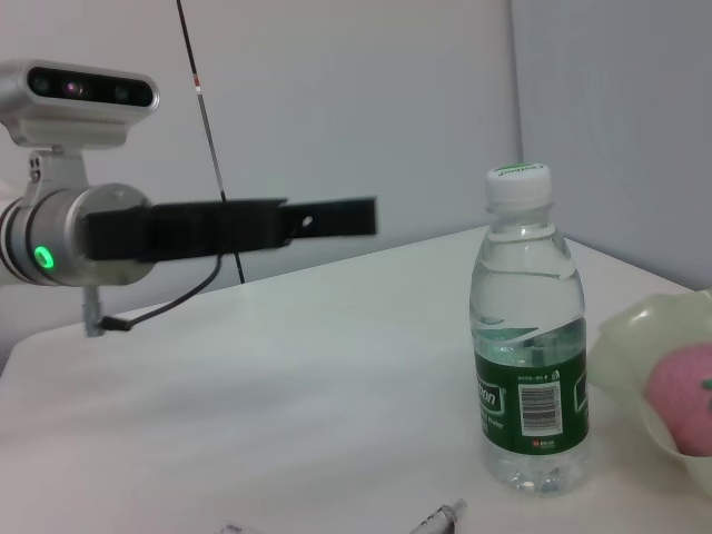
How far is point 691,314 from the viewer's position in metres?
0.448

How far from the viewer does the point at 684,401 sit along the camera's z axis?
1.190ft

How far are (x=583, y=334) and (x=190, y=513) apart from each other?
0.247 metres

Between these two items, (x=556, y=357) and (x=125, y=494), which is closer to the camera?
(x=556, y=357)

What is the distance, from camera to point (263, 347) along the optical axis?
23.68 inches

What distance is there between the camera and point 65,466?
46.7 centimetres

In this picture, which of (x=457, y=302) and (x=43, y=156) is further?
(x=457, y=302)

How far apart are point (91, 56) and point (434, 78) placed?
1.177 feet

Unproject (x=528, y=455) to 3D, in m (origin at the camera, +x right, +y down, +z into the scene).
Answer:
(0.088, 0.100, 0.361)

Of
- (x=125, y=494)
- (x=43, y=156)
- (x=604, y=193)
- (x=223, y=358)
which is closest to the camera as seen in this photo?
(x=43, y=156)

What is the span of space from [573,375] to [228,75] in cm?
50.7

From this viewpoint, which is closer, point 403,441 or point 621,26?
point 403,441

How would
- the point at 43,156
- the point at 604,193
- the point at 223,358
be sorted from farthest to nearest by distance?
the point at 604,193 → the point at 223,358 → the point at 43,156

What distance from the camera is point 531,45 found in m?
0.740

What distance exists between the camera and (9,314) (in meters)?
0.702

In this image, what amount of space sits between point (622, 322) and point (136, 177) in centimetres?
50.3

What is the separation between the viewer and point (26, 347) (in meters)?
0.680

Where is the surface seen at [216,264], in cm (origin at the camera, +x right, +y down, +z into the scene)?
(-16.7, -0.5, 76.3)

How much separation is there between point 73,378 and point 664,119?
0.559 m

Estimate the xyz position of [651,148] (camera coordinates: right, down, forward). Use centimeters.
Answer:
(25.6, -10.7, 60.6)

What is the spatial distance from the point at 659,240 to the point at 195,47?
49.0cm

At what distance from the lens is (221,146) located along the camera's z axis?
729 mm

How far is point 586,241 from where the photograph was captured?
73.3cm
